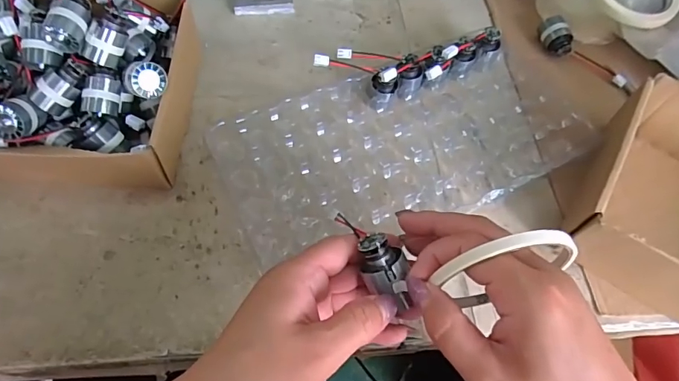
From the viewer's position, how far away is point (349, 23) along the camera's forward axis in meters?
0.515

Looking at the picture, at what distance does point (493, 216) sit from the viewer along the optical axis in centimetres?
41.5

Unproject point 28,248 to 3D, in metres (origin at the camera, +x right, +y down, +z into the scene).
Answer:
(-0.259, 0.049, 0.352)

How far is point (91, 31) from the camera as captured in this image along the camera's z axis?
1.061 feet

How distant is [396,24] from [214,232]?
324mm

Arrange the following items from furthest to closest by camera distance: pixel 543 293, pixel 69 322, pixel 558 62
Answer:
pixel 558 62, pixel 69 322, pixel 543 293

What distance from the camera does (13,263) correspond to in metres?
0.345

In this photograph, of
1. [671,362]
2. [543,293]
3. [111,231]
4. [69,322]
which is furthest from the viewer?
[671,362]

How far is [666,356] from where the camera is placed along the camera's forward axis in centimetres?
98.0

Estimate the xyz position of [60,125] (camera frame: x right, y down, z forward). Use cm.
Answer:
(-23.6, -5.5, 35.4)

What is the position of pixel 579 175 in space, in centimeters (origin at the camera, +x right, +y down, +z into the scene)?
(22.2, -1.5, 43.0)

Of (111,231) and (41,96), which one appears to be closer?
(41,96)

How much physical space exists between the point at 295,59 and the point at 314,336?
1.109 feet

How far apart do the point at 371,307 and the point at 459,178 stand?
0.221m

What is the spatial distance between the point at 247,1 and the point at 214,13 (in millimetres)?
42

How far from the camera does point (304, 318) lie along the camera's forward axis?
0.233 meters

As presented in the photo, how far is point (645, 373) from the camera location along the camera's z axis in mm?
961

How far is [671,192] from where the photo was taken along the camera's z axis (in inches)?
17.61

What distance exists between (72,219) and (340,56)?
11.29 inches

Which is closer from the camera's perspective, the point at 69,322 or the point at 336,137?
the point at 69,322

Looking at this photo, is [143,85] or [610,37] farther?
[610,37]

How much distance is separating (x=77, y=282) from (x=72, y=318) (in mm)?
28

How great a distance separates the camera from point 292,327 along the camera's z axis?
22.3cm
